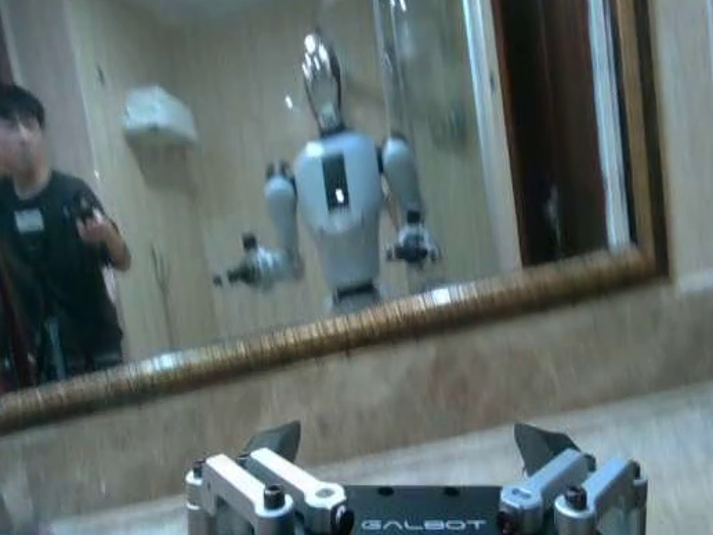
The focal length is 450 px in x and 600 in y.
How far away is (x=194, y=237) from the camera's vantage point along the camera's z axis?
298.8 centimetres

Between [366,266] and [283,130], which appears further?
[283,130]

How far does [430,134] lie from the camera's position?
9.573 ft

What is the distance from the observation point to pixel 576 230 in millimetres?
1420

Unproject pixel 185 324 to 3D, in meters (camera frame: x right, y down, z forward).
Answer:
(-0.990, 0.250, 2.685)

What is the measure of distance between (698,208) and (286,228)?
1182mm

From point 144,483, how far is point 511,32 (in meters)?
1.582

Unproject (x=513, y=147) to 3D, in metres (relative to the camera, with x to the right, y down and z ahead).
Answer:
(0.589, -0.337, 1.661)

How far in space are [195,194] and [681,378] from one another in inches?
112.65

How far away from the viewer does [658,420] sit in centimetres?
57.9

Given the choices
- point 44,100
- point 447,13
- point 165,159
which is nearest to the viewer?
point 44,100

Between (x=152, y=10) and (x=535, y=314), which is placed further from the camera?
(x=152, y=10)

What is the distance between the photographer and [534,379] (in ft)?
2.133

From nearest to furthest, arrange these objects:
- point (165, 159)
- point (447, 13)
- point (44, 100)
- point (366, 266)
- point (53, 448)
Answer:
point (53, 448) → point (366, 266) → point (44, 100) → point (447, 13) → point (165, 159)

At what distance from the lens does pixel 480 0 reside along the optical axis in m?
2.137

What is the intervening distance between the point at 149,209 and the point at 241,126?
70.9 cm

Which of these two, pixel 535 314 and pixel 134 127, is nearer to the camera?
pixel 535 314

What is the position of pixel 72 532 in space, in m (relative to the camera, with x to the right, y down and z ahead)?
(-0.451, 0.318, 0.732)

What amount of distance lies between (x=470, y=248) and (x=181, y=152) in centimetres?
192.1

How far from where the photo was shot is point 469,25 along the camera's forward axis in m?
2.153

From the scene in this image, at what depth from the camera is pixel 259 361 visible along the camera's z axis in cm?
70.4

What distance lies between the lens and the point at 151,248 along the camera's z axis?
100.04 inches

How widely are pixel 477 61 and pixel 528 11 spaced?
19.52 inches
